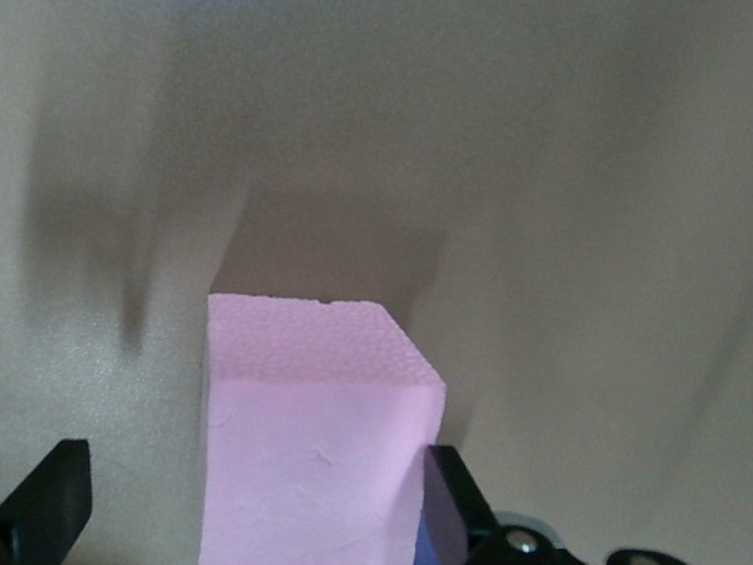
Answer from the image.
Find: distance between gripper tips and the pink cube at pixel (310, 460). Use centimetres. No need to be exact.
3

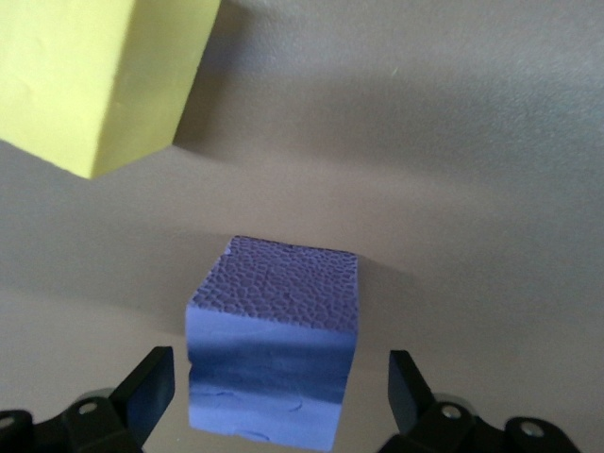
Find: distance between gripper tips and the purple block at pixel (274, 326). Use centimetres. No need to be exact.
5

